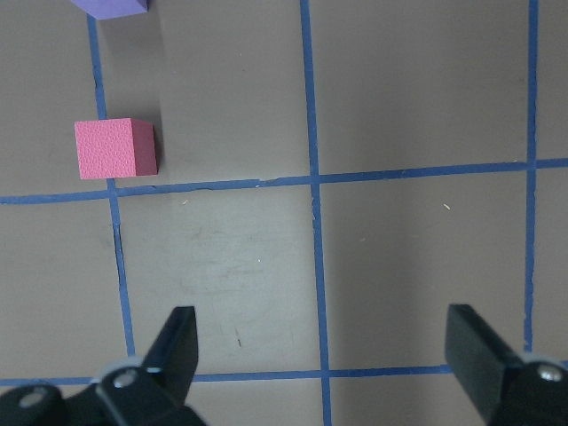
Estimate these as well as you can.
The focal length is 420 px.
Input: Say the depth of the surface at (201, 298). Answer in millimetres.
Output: 500 mm
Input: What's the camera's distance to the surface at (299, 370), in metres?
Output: 0.506 m
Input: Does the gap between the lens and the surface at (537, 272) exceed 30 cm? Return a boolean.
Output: True
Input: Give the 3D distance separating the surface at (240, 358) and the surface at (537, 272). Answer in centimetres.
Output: 36.1 cm
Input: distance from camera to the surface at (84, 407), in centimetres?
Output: 9.6 cm
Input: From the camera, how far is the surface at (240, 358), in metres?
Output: 0.508 m
